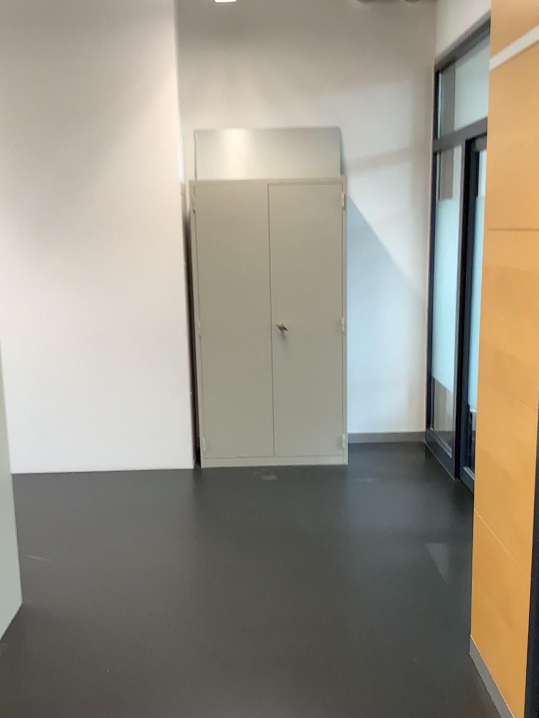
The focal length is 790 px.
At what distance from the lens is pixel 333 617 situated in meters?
3.22

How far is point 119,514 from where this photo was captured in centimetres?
445

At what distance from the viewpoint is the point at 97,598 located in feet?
11.2

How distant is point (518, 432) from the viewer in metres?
2.43

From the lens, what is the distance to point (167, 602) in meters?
3.37

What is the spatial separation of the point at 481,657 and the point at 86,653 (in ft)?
4.77

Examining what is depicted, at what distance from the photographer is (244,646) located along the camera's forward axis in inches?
118

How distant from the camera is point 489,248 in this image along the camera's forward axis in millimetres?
2611

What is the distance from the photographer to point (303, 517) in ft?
14.3

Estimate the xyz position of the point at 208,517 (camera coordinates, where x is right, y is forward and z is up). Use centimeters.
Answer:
(-34, 438, -89)

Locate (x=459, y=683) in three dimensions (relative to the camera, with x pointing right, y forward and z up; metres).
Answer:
(0.66, 2.72, -1.13)

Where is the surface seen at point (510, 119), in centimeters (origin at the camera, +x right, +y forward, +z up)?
(72, 238, 72)

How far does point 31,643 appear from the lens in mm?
3032

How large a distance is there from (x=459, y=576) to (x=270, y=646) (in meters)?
1.02
